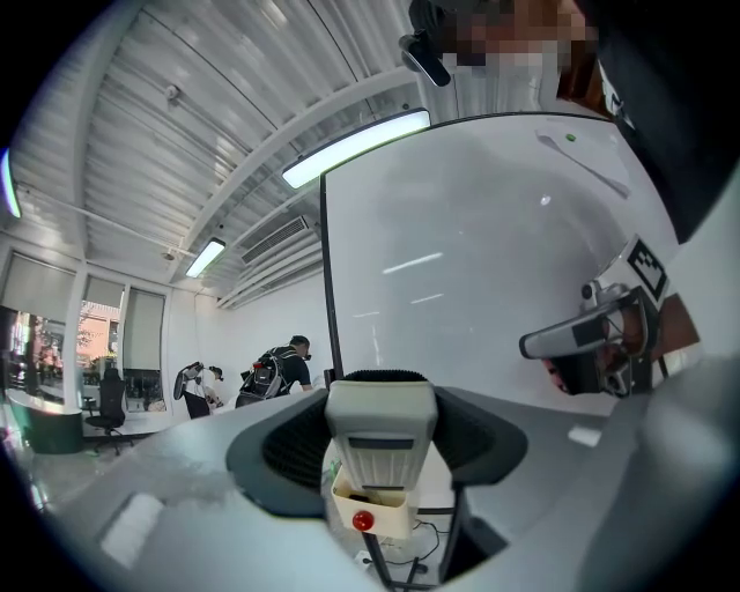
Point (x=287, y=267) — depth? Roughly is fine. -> 84 in or so.
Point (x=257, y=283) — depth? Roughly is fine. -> 93 in or so.
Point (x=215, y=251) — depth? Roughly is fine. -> 61 in or so.
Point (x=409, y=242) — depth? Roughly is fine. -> 13 in or so.
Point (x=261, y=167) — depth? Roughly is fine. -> 45 in or so.
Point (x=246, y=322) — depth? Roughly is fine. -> 103 in or so.
